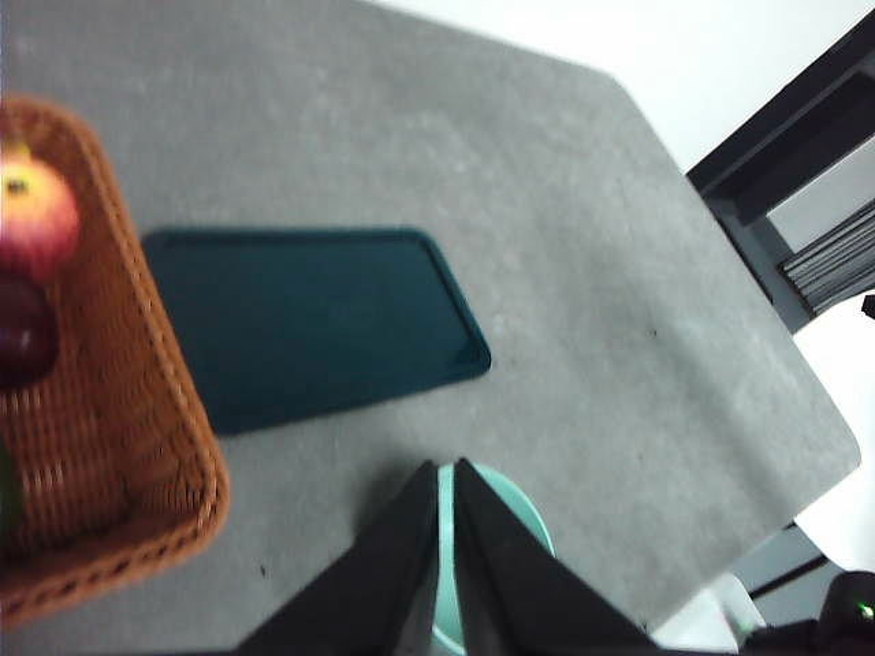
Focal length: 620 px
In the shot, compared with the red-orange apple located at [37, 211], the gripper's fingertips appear lower.
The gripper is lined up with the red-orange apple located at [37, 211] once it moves 0.22 m to the left and 0.01 m up.
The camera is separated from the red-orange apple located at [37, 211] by 0.33 m.
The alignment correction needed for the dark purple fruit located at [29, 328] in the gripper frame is 0.21 m to the left and 0.04 m down.
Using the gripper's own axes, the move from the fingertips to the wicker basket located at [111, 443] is 0.19 m to the left, 0.11 m down and 0.20 m forward.
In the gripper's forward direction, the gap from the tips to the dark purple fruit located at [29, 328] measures 0.18 m.
